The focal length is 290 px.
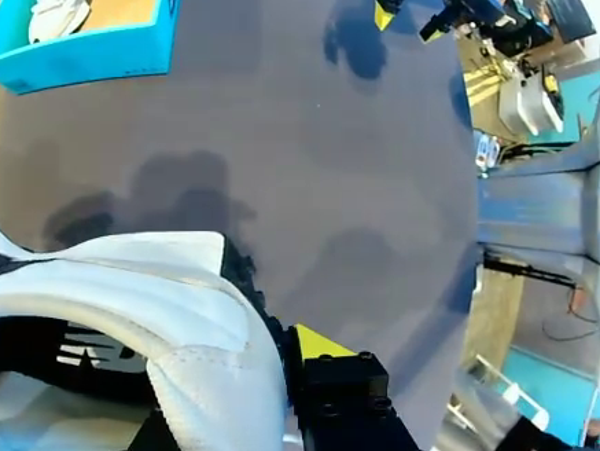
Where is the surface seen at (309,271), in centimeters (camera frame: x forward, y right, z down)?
(46.1, 1.6, 7.3)

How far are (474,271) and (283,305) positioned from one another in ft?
1.505

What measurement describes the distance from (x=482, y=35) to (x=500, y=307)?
2.110 meters

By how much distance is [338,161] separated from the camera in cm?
46.7

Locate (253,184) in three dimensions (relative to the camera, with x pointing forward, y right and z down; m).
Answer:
(0.426, -0.069, -0.060)

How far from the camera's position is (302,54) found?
0.439 m

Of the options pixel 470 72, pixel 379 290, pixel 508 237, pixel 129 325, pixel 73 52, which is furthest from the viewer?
pixel 470 72

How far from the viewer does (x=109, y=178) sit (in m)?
0.357

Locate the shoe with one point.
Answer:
[110,347]

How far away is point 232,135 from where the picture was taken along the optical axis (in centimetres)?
41.2

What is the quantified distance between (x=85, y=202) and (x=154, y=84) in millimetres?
211

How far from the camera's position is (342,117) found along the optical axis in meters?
0.466

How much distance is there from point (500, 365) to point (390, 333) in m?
2.371

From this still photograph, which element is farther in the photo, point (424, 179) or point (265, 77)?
point (424, 179)

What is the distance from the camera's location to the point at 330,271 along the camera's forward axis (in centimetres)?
47.2

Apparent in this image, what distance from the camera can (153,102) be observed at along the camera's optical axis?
14.57 inches

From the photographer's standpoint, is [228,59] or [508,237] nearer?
[228,59]

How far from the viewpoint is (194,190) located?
0.399 m
